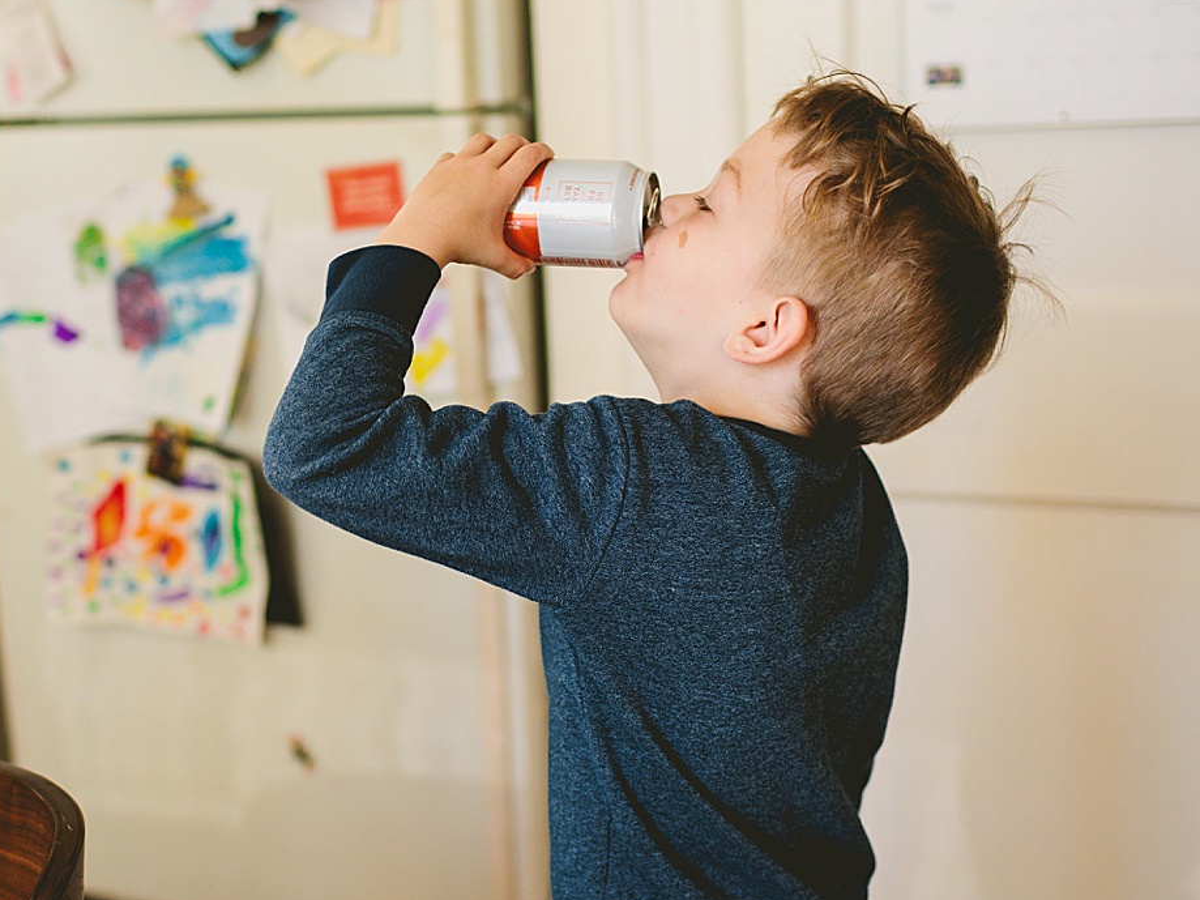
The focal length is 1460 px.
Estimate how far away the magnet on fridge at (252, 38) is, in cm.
175.0
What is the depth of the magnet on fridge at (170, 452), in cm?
189.5
